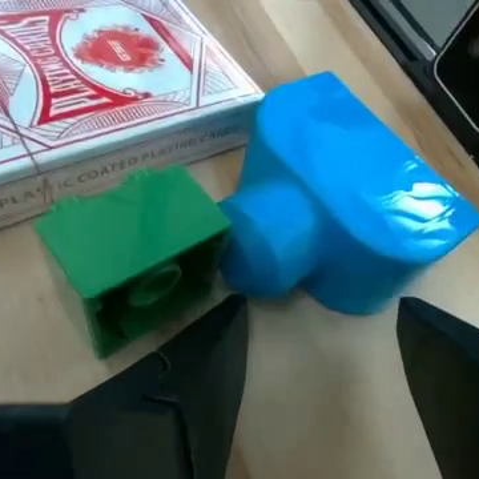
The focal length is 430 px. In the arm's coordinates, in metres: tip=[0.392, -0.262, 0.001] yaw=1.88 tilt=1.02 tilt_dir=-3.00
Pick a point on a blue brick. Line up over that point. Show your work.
Blue brick: pixel (359, 228)
Going straight down, the gripper lands at: (317, 334)
Offset right in the image: about 0.001 m
Offset up in the image: about 0.012 m
Image right, in the arm's axes = (cos(yaw), sin(yaw)) = (cos(1.88), sin(1.88)) = (-0.304, 0.953)
Image up, in the arm's axes = (-sin(yaw), cos(yaw)) = (-0.953, -0.304)
Move = offset right * image right + offset up * image up = 0.001 * (-0.304, 0.953) + 0.012 * (-0.953, -0.304) = (-0.012, -0.003) m
New position = tip + move = (0.392, -0.262) + (-0.012, -0.003) = (0.380, -0.265) m
Length of the move = sqrt((-0.012)^2 + (-0.003)^2) = 0.012 m
Already lined up (within 0.02 m)? 0.012 < 0.02, so yes
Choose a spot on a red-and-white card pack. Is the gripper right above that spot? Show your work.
Red-and-white card pack: pixel (47, 92)
Going straight down, the gripper lands at: (317, 334)
Offset right in the image: about -0.079 m
Offset up in the image: about 0.046 m
Image right, in the arm's axes = (cos(yaw), sin(yaw)) = (cos(1.88), sin(1.88)) = (-0.304, 0.953)
Image up, in the arm's axes = (-sin(yaw), cos(yaw)) = (-0.953, -0.304)
Move = offset right * image right + offset up * image up = -0.079 * (-0.304, 0.953) + 0.046 * (-0.953, -0.304) = (-0.020, -0.089) m
New position = tip + move = (0.392, -0.262) + (-0.020, -0.089) = (0.372, -0.351) m
Length of the move = sqrt((-0.020)^2 + (-0.089)^2) = 0.091 m
Lined up (within 0.02 m)? 0.091 >= 0.02, so no
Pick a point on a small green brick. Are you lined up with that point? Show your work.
Small green brick: pixel (133, 253)
Going straight down, the gripper lands at: (317, 334)
Offset right in the image: about -0.046 m
Offset up in the image: about -0.004 m
Image right, in the arm's axes = (cos(yaw), sin(yaw)) = (cos(1.88), sin(1.88)) = (-0.304, 0.953)
Image up, in the arm's axes = (-sin(yaw), cos(yaw)) = (-0.953, -0.304)
Move = offset right * image right + offset up * image up = -0.046 * (-0.304, 0.953) + (-0.004) * (-0.953, -0.304) = (0.018, -0.043) m
New position = tip + move = (0.392, -0.262) + (0.018, -0.043) = (0.410, -0.305) m
Length of the move = sqrt(0.018^2 + (-0.043)^2) = 0.047 m
Lined up (within 0.02 m)? 0.047 >= 0.02, so no
